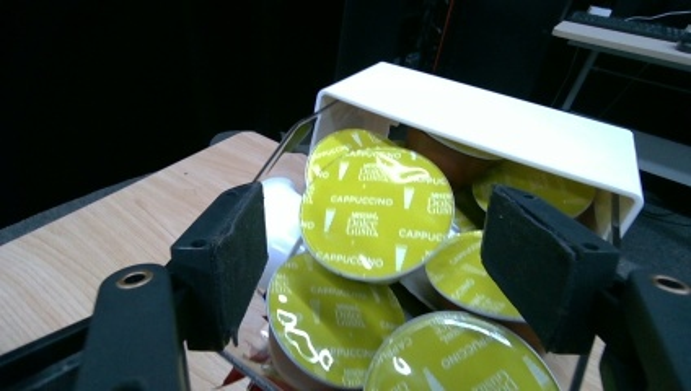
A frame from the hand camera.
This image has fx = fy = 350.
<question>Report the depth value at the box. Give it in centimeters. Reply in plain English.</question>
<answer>Roughly 16 centimetres.</answer>
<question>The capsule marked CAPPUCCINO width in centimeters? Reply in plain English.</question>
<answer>About 5 centimetres.</answer>
